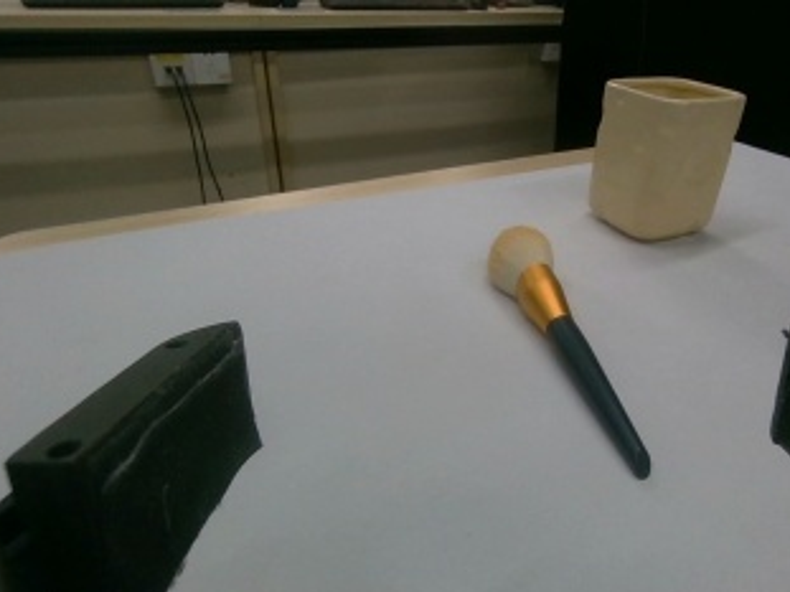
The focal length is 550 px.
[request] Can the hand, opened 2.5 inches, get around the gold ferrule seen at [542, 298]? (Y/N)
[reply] Y
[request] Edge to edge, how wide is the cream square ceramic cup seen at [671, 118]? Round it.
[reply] about 4 inches
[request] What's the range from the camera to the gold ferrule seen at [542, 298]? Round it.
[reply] about 12 inches
